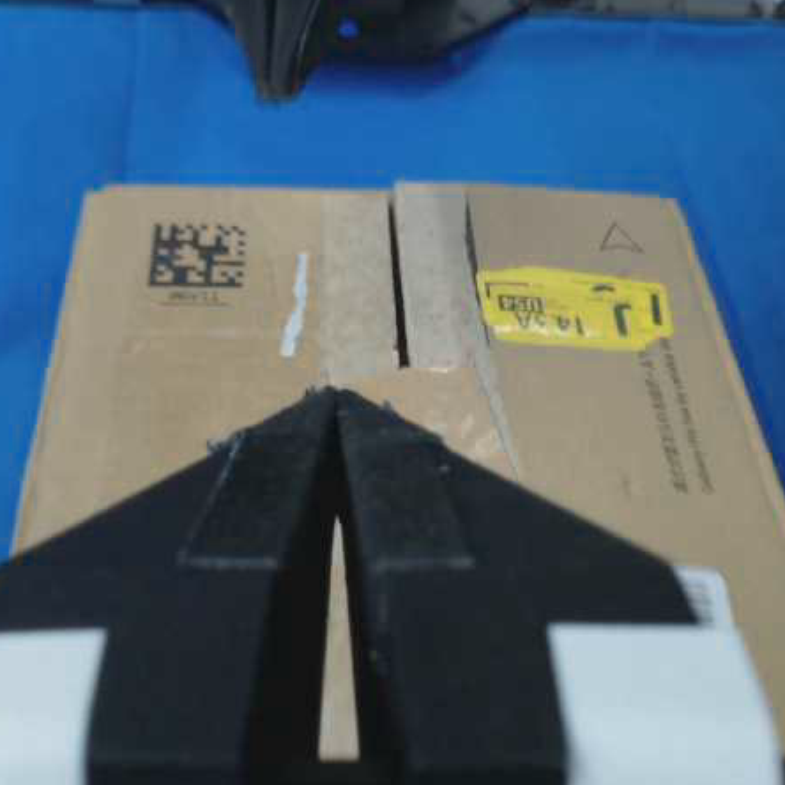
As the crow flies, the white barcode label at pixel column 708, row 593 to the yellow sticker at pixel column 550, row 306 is 11 cm.
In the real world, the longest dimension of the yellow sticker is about 6 cm.
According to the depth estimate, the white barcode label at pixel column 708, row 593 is 30 cm from the camera.
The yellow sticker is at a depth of 36 cm.
